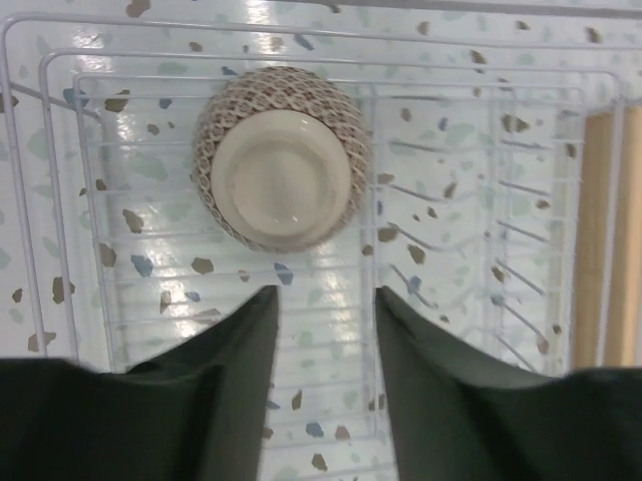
Which way should the gripper drift, left or right, to steer clear of the dish rack seen at (x=466, y=219)?

left

If the camera pans steadily, which direction, left or right, makes the dish rack seen at (x=466, y=219) drop out of view soonest?

left

